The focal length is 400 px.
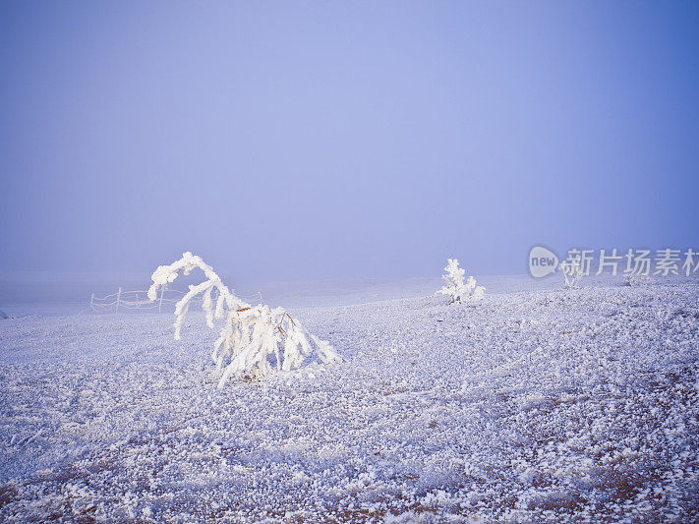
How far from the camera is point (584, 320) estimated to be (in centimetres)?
660

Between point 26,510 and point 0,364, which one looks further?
point 0,364

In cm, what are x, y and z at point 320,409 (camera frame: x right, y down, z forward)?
(-32, 160, 432)

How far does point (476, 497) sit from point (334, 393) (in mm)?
2311

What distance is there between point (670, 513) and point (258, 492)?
2.63 m

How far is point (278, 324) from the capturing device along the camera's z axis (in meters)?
5.82

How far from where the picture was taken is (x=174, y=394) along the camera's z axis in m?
5.15

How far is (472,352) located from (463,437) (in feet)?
8.37

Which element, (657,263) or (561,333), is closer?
(561,333)

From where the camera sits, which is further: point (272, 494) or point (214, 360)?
point (214, 360)

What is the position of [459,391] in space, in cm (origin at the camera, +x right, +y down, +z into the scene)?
(125, 148, 450)

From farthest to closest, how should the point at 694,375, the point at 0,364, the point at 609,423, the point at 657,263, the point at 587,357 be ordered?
1. the point at 657,263
2. the point at 0,364
3. the point at 587,357
4. the point at 694,375
5. the point at 609,423

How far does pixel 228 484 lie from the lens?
3.09 metres

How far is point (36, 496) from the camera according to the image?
303 centimetres

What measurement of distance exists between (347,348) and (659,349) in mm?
4370

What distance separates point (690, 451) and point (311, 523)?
2.74 meters

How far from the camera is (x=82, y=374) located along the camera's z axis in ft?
20.6

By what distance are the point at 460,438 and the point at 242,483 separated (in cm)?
185

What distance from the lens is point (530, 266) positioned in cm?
2402

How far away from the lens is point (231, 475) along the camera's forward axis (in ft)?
10.5

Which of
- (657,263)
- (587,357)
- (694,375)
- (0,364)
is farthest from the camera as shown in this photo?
(657,263)

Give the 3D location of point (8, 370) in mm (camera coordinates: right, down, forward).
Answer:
(-5718, 1822, 6743)

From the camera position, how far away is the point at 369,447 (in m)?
3.46
